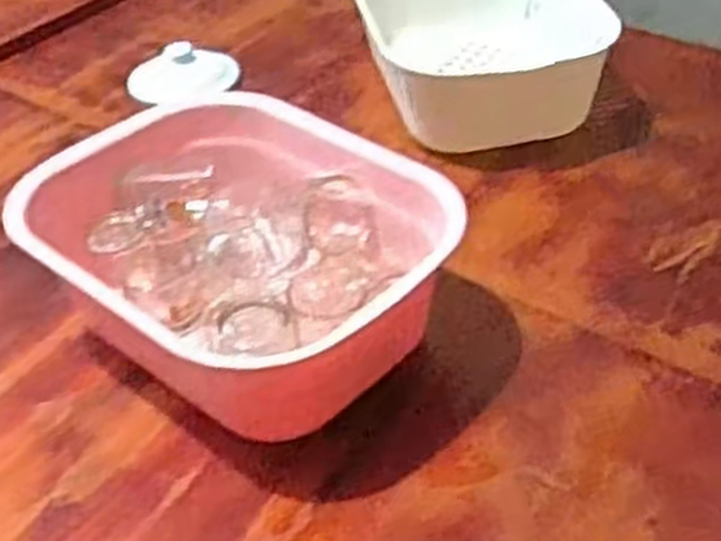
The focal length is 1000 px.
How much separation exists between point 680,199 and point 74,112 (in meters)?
0.60

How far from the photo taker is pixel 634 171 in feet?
2.84

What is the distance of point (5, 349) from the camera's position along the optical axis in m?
0.76

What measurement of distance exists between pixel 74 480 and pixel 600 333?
15.06 inches

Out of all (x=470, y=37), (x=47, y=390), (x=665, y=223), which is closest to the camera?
(x=47, y=390)

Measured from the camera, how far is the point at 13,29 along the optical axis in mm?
1156

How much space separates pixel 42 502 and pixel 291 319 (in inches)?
7.68

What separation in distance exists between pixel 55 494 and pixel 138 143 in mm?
270

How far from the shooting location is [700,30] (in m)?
2.02

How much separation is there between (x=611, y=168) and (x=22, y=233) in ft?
1.59

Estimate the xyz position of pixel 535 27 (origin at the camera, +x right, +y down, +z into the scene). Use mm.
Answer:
(181, -250, 1023)

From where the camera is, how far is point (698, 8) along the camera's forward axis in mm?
2018

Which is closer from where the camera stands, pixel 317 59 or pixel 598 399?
pixel 598 399

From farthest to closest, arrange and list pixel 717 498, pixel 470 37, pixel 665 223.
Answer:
pixel 470 37, pixel 665 223, pixel 717 498

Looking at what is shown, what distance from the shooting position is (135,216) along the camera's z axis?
0.74 meters

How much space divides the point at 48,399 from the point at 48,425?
25 millimetres

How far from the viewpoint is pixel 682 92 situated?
3.175 ft

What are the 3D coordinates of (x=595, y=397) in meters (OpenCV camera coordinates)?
(0.163, 0.088, 0.685)

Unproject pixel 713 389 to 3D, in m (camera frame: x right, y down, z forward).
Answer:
(0.245, 0.083, 0.683)

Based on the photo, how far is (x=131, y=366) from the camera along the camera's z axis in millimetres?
735

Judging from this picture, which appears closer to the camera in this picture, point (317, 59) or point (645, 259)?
point (645, 259)

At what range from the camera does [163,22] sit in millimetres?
1171

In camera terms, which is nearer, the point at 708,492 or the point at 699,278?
the point at 708,492
